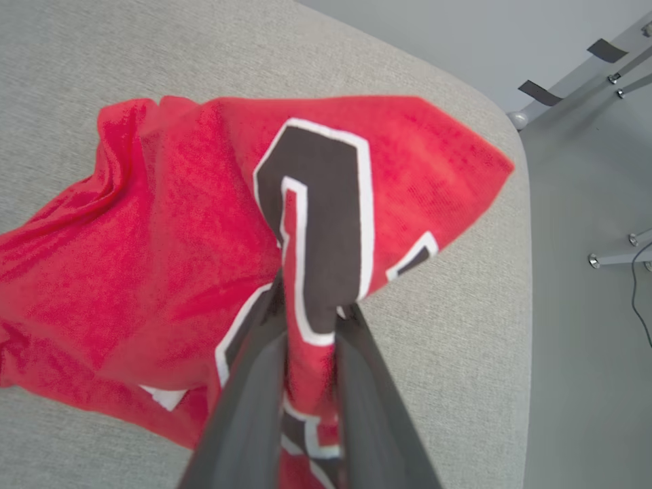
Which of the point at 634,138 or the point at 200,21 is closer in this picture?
the point at 200,21

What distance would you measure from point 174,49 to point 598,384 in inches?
53.54

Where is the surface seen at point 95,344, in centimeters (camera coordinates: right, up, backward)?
(-11.6, -5.1, -15.7)

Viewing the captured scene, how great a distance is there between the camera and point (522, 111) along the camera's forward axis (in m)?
0.58

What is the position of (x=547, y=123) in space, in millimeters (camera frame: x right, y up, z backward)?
(843, 460, -1321)

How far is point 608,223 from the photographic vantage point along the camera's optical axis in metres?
1.27

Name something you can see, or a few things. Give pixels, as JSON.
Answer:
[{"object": "garment", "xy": [149, 259]}]

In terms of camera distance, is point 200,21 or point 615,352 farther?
point 615,352

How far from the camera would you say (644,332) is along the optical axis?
1195 millimetres

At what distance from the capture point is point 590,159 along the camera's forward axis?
4.180 feet

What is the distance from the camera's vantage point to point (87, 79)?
208 millimetres

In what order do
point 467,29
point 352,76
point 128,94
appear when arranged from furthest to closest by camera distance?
point 467,29, point 352,76, point 128,94

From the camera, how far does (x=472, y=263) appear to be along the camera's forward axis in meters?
0.30

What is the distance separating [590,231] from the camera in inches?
48.31

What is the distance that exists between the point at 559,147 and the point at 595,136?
6.61 inches

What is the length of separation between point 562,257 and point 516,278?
3.368 feet

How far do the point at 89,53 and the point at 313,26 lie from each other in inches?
7.68

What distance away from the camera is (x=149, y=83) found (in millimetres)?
224
